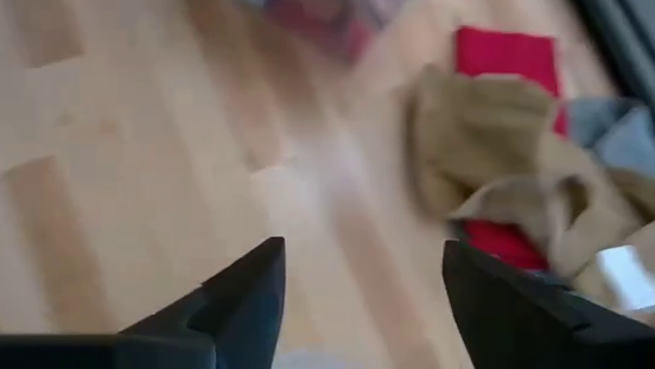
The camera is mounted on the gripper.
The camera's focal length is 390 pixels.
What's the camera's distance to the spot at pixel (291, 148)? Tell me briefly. It's about 342 mm away.
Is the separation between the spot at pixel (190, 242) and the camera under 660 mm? Yes.
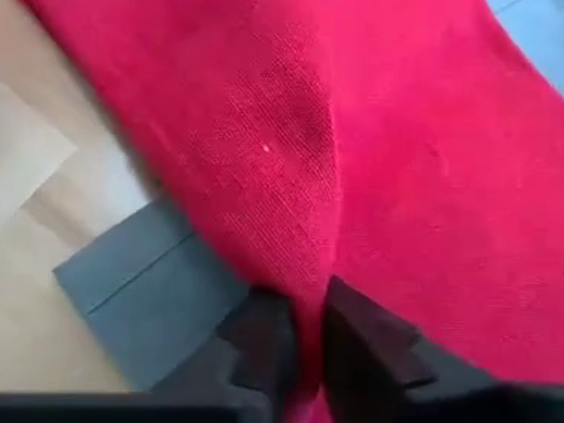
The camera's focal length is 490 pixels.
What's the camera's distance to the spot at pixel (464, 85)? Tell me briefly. It's about 146 mm away.
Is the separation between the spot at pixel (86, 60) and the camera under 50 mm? No.
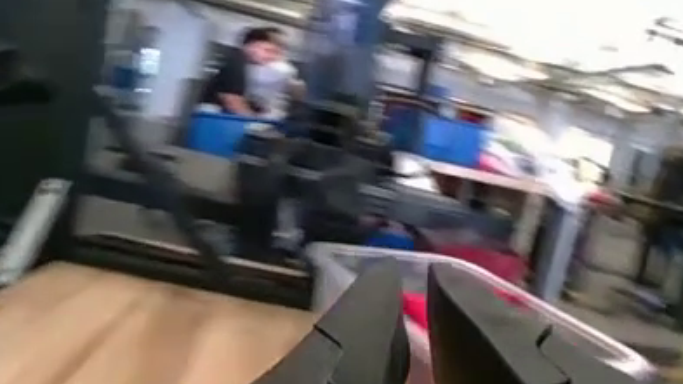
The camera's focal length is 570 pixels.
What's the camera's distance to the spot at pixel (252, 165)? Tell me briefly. It's about 627 mm away.
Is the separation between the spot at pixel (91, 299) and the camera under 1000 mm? Yes.
